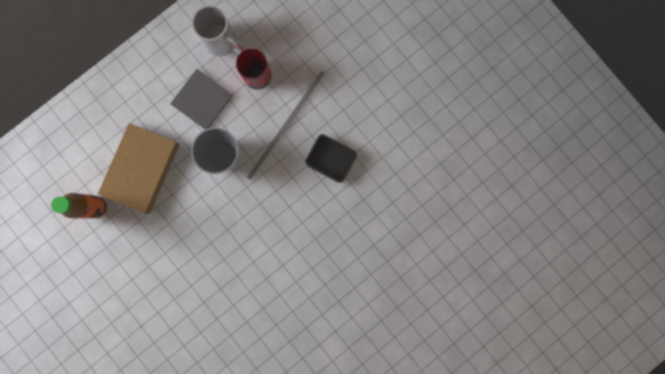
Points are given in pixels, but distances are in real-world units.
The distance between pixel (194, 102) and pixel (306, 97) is 9 inches.
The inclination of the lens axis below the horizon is 86°.
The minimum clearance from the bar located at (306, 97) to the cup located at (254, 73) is 3 inches.
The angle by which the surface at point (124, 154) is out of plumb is 90°.
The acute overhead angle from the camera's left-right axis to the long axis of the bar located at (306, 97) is 56°.
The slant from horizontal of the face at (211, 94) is 0°.
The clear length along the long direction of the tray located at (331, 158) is 3 inches.
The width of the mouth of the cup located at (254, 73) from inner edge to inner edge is 2 inches.
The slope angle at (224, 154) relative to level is 0°.
